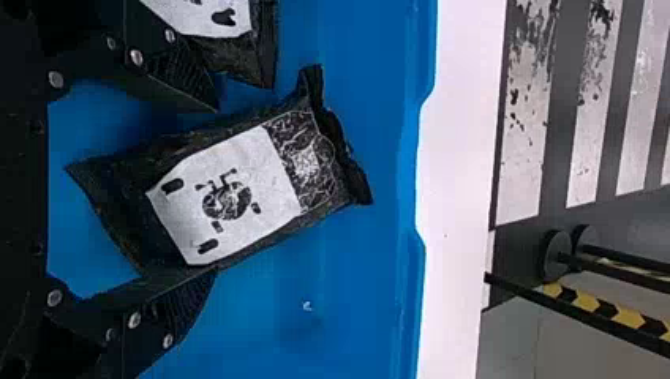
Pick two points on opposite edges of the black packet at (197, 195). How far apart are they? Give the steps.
Real size: about 13.1 cm
Edges: (110, 232), (343, 136)
Size in the image = sqrt((343 - 110)^2 + (232 - 136)^2) = 252 px
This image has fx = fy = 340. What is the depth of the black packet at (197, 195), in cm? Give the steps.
Depth = focal length * real size / size in the image = 340 * 13.1 / 252 = 17.7 cm
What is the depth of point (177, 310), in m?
0.137
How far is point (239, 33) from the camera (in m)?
0.163
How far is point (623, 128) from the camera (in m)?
2.373
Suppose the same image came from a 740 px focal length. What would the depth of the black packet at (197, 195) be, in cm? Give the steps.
Depth = focal length * real size / size in the image = 740 * 13.1 / 252 = 38.5 cm
